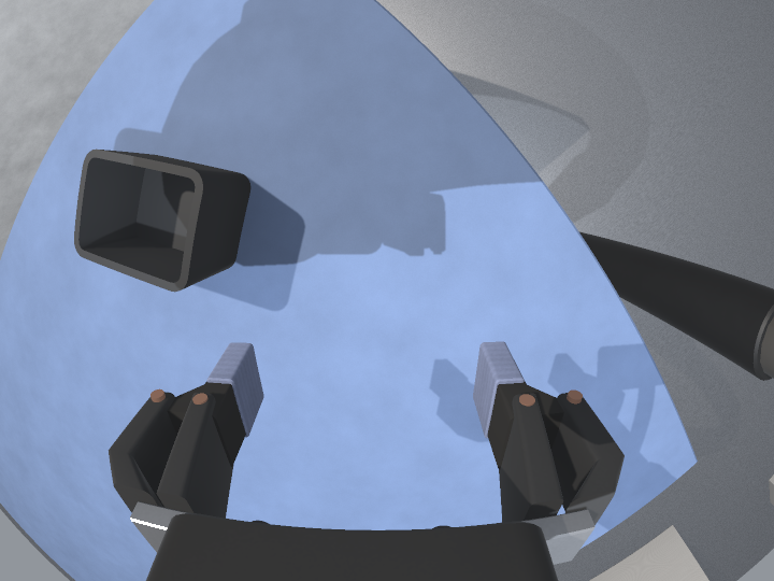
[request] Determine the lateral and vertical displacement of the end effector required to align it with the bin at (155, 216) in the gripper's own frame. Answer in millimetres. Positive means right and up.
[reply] -167, 31
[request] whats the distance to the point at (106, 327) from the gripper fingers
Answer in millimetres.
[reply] 284
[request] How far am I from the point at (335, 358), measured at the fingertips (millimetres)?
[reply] 144
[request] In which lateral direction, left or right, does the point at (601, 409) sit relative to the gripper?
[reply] right
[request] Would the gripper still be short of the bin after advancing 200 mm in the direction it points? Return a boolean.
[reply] false
